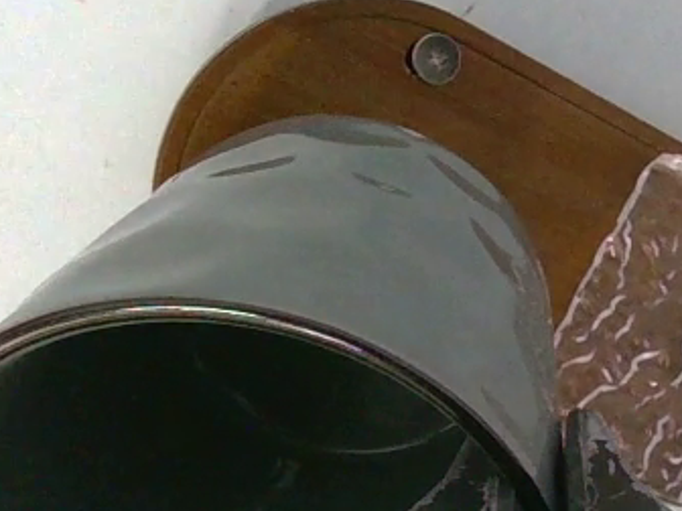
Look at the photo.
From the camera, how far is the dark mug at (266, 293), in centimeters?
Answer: 10.4 cm.
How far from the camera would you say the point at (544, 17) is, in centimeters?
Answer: 23.7 cm.
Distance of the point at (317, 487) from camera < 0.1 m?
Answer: No.
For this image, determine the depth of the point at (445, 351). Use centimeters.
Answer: 10.6 cm.
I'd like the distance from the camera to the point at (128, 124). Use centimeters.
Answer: 22.8 cm.
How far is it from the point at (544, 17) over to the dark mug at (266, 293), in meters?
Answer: 0.163 m.
